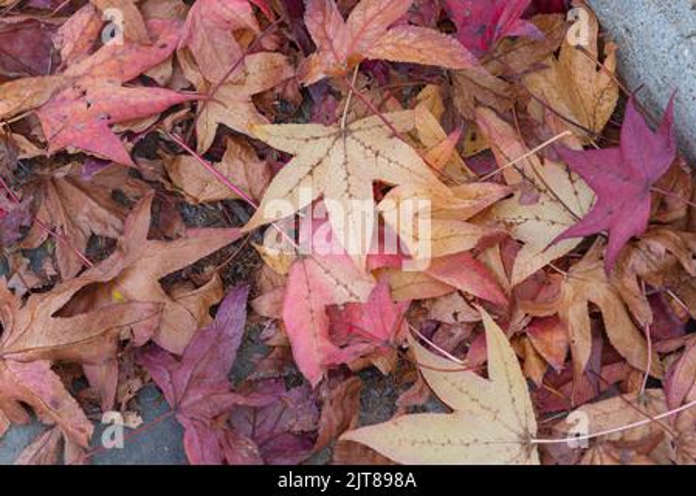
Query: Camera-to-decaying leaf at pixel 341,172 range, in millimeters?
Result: 736 mm
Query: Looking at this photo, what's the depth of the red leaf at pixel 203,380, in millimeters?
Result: 746 mm
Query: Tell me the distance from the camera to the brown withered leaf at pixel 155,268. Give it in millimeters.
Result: 766 mm
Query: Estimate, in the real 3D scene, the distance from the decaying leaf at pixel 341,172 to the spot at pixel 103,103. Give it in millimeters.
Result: 155 mm
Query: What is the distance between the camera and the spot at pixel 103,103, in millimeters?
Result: 780 mm
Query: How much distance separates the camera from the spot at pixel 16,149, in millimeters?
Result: 800 mm
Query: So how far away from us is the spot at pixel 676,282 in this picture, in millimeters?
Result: 757 mm
